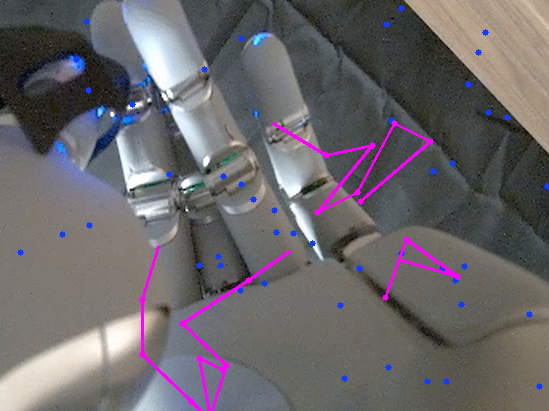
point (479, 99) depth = 0.541 m
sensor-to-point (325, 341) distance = 0.065 m
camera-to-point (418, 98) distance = 0.527 m
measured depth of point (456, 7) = 0.381 m
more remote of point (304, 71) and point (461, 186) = Point (461, 186)
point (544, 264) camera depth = 0.651 m
